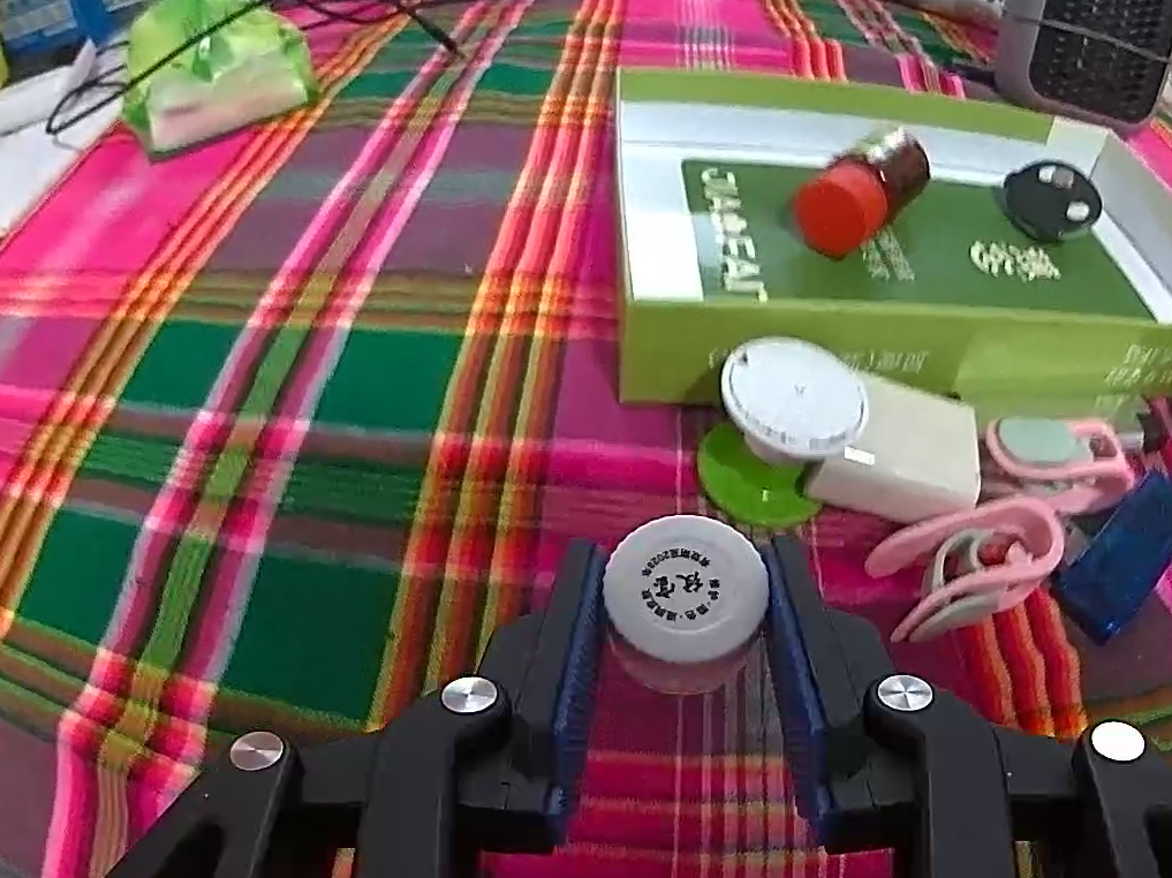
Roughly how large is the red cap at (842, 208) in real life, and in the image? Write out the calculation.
Real size ≈ 2.7 cm
Edge pixels: (819, 174), (864, 241)
Size in pixels = √((864 - 819)² + (241 - 174)²) = 81 px
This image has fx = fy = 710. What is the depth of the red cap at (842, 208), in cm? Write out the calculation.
Distance from the camera = focal length × real size / size in pixels = 710 × 2.7 / 81 = 23.7 cm
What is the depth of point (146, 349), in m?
0.186
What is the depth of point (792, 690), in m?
0.084
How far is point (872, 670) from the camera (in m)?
0.083
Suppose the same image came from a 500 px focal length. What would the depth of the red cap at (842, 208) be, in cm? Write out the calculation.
Distance from the camera = focal length × real size / size in pixels = 500 × 2.7 / 81 = 16.7 cm
